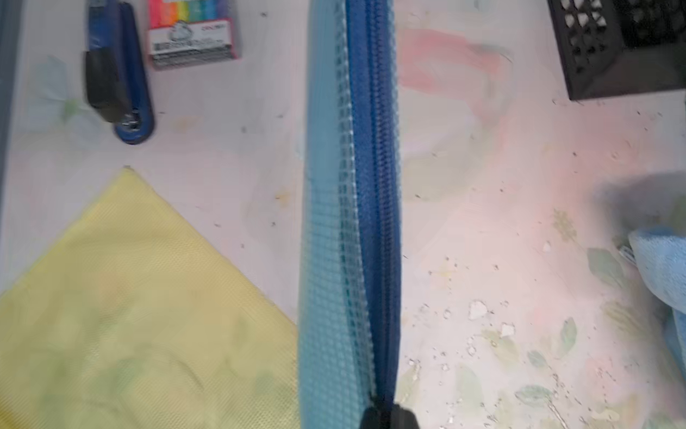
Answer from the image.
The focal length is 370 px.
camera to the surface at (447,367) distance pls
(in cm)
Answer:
36.2
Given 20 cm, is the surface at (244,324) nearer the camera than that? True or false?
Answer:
False.
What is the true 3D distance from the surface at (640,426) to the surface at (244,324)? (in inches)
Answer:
16.1
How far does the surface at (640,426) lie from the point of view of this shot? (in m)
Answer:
0.339
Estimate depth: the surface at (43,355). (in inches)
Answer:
15.4
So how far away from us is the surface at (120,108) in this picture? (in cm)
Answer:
37.4
